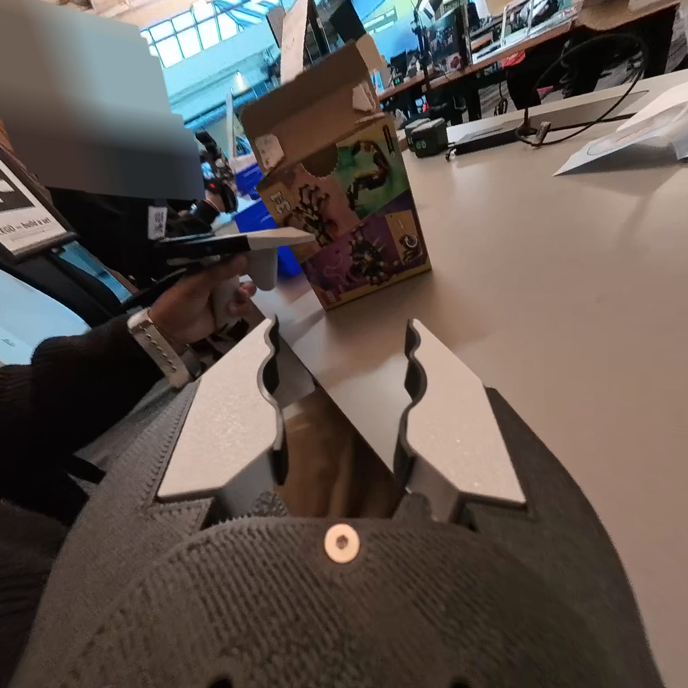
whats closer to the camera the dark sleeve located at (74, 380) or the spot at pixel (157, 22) The dark sleeve located at (74, 380)
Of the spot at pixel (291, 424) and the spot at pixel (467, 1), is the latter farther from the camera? Yes
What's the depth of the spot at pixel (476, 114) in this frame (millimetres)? ~2134 millimetres
